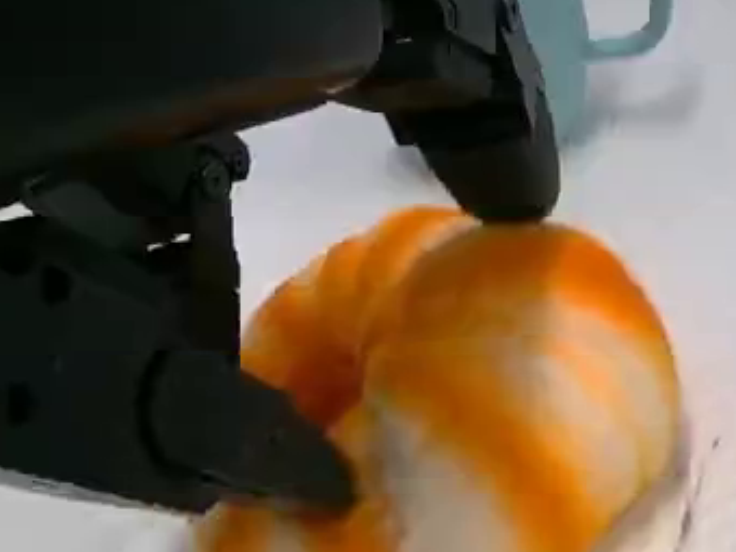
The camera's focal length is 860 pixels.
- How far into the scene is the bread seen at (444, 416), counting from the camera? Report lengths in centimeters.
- I'd estimate 13.6cm.
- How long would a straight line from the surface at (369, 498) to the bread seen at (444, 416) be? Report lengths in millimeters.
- It comes to 18mm.
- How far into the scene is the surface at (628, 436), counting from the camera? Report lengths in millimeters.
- It's 142mm away.
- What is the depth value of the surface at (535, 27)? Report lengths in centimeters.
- It's 25.6cm away.
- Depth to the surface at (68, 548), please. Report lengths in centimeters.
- Close to 20.0cm.
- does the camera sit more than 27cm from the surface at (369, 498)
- no
